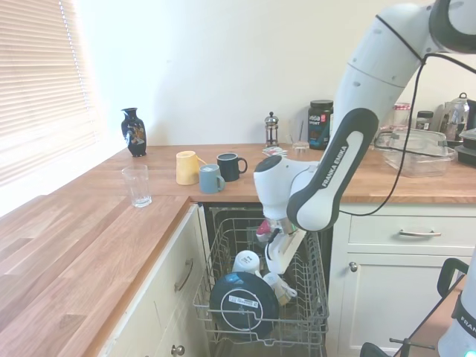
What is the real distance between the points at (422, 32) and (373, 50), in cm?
7.0
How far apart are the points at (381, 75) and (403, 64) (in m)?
0.034
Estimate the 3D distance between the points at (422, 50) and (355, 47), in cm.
10.2
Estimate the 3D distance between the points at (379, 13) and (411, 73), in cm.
11.0
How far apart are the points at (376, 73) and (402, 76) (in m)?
0.043
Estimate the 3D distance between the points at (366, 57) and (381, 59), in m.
0.024
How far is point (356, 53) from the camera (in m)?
0.503
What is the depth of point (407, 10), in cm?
45.3
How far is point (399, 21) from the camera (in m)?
0.451
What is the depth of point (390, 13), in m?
0.459
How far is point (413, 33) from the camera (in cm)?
45.1
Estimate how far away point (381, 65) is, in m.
0.475
